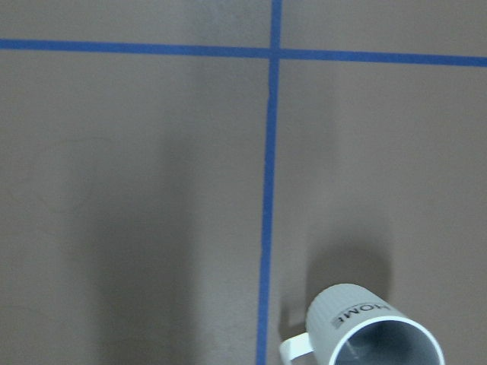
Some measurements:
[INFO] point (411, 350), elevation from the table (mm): 59
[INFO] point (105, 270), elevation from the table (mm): 0
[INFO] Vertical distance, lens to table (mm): 343
